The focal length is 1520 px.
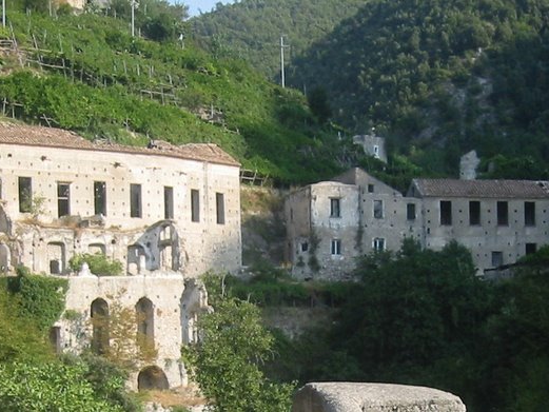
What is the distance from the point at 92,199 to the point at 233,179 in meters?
6.16

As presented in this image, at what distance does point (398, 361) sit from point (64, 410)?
2467cm

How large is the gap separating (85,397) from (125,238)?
2168 cm

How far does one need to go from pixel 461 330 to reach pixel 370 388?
4072 cm

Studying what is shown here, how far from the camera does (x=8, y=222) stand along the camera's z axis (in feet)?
155

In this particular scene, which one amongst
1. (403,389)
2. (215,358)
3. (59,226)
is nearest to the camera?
(403,389)

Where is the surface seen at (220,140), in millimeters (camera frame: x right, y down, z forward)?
(-2273, -2763, 64382)

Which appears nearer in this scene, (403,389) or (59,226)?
(403,389)

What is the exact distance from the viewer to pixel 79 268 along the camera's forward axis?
47.5 meters

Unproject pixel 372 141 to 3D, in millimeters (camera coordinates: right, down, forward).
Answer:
(5022, -3294, 77985)

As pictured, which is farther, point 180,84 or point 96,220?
point 180,84

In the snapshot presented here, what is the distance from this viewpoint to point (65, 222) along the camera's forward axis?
49177 mm

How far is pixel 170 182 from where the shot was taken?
52.0 m

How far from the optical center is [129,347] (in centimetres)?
4564

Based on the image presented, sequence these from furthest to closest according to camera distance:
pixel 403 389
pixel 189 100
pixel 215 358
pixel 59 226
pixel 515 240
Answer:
1. pixel 189 100
2. pixel 515 240
3. pixel 59 226
4. pixel 215 358
5. pixel 403 389

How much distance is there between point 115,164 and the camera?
5092 cm

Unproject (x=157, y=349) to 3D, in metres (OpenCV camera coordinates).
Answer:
(-3.56, 4.36, 46.29)

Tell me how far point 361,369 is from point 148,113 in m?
18.2

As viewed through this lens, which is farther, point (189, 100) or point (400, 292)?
point (189, 100)

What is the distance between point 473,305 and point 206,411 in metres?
15.2

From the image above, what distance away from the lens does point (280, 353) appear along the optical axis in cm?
5078

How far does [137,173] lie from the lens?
51265 millimetres

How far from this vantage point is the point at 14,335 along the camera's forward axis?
136ft
